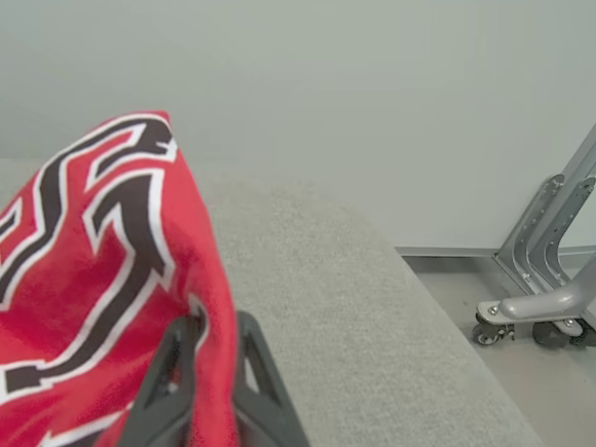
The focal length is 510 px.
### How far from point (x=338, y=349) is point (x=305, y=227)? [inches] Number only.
4.6

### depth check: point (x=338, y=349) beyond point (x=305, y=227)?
No.

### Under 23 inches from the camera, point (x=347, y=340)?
Yes.

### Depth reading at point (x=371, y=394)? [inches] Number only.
9.5

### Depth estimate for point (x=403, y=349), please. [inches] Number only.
10.8

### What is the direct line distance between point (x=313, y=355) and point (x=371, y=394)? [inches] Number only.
1.3

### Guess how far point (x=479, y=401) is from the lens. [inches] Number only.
10.2

